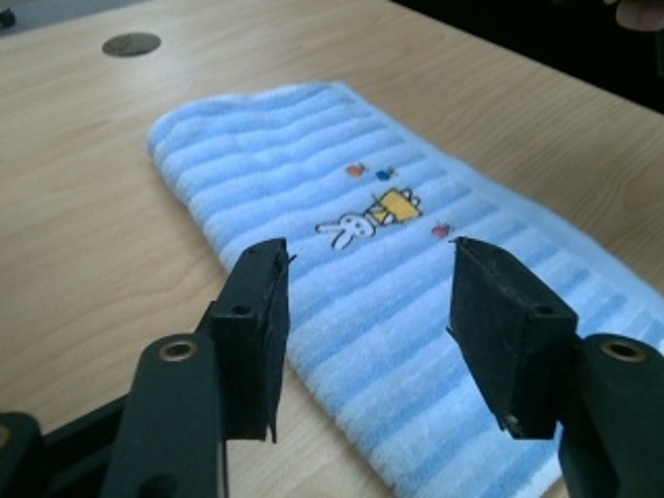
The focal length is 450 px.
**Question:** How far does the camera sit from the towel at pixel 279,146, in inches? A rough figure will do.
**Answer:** ~10 in.

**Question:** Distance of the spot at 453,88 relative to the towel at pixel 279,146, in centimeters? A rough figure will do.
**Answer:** ~16 cm.

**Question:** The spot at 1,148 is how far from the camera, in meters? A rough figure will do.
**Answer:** ~0.29 m.

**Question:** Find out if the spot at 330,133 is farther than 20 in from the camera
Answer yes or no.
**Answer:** No.

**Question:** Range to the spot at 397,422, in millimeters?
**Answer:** ~163 mm.

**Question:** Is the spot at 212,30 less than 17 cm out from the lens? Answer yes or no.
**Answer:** No.

